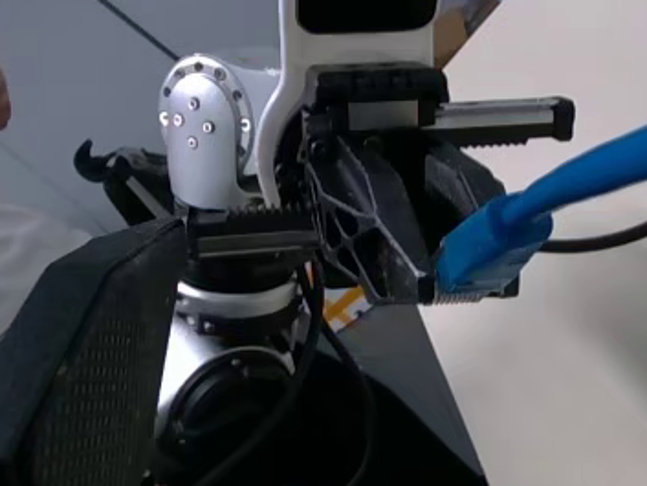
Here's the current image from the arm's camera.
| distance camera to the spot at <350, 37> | 19 cm. |
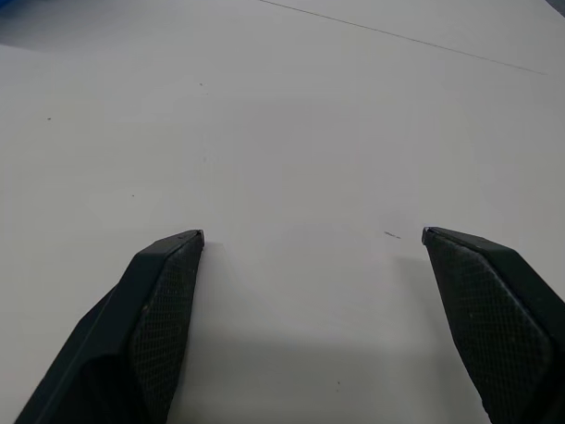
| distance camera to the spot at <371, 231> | 12 cm. |
